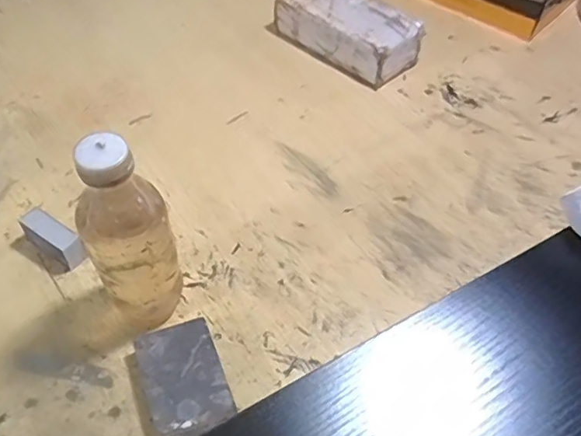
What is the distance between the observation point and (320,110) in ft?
2.603

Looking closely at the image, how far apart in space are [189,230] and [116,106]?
0.265 metres

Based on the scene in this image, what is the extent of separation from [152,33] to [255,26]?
16.8 centimetres

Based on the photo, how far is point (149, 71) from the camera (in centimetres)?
84.3

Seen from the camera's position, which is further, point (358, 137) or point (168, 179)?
point (358, 137)

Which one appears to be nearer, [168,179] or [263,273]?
[263,273]

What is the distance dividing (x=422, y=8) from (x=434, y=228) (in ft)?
1.828

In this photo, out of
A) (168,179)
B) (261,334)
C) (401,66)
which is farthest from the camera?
(401,66)

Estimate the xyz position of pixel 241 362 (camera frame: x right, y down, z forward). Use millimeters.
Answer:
(-46, 138, 522)

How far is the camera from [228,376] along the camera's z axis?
0.511 metres

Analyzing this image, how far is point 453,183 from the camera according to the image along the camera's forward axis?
27.41 inches

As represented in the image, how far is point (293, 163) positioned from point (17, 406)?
16.29 inches

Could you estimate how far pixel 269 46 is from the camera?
35.49 inches

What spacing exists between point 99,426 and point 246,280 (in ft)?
0.663

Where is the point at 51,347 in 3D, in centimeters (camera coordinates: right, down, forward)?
(-22.9, 12.3, 52.2)

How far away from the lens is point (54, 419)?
1.568 ft

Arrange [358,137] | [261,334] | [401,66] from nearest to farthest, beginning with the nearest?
[261,334]
[358,137]
[401,66]

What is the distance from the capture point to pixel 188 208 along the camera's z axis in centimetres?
65.4

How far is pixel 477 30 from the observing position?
987 mm

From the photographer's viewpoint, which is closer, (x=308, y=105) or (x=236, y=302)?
(x=236, y=302)

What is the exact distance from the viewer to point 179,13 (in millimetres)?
958

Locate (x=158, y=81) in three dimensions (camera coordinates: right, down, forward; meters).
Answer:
(-0.195, -0.200, 0.828)

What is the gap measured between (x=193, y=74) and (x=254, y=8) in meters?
0.227
